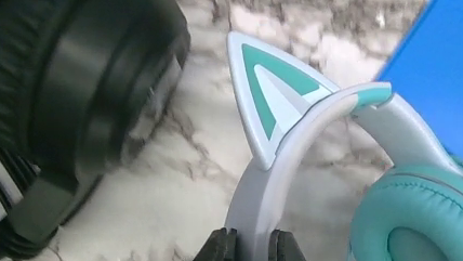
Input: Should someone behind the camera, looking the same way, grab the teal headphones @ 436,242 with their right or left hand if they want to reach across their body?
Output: left
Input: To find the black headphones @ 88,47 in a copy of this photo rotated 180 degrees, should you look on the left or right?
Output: right
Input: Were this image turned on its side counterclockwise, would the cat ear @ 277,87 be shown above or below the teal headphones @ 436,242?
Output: below
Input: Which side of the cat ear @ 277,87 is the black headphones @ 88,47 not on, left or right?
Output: right
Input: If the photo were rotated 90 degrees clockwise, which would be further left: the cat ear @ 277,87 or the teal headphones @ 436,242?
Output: the teal headphones
